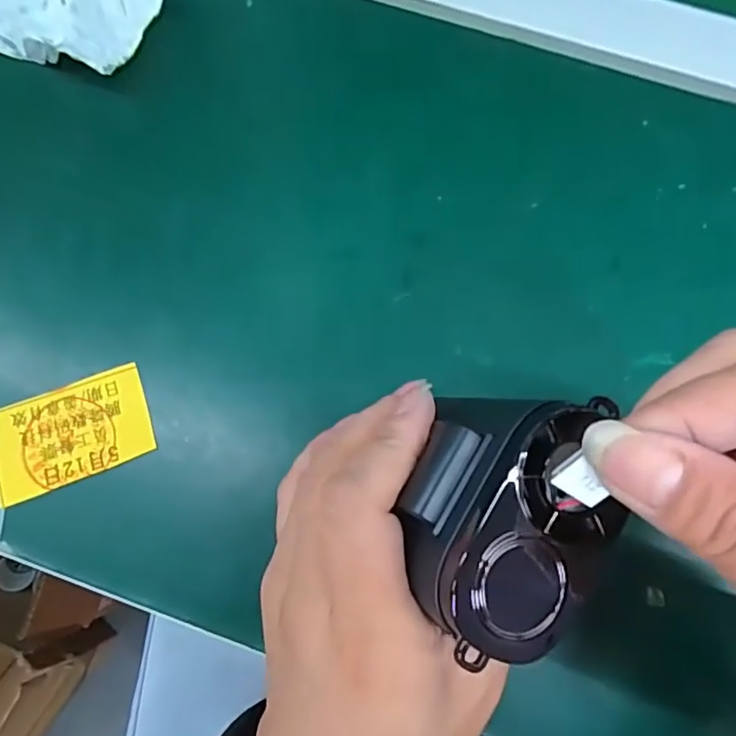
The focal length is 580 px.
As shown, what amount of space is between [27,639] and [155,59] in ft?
1.864

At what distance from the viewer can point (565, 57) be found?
0.929 feet

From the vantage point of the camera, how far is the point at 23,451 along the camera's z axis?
225 millimetres

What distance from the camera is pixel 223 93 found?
28.2 centimetres

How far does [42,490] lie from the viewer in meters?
0.221

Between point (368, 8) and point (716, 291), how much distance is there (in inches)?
8.32

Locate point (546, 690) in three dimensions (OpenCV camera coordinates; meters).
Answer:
(0.068, 0.123, 0.218)

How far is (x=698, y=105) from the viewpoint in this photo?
277 millimetres

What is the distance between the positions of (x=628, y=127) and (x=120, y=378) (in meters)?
0.255

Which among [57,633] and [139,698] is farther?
[57,633]

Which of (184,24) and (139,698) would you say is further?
(139,698)

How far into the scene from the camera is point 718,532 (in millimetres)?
120

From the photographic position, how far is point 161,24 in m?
0.274

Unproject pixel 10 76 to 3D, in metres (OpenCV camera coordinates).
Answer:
(-0.174, -0.141, 0.277)

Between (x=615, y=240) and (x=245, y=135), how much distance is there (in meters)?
0.182

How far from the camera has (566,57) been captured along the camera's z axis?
283mm

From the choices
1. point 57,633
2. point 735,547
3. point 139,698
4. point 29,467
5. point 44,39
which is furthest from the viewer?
point 57,633

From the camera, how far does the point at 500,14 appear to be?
0.943 ft

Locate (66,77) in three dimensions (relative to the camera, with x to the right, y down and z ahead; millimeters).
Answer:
(-144, -138, 273)

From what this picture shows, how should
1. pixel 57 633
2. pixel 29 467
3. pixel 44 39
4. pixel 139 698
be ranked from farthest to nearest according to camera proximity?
pixel 57 633 → pixel 139 698 → pixel 44 39 → pixel 29 467

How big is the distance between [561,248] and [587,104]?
2.93 inches

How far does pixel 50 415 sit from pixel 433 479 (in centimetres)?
16.7
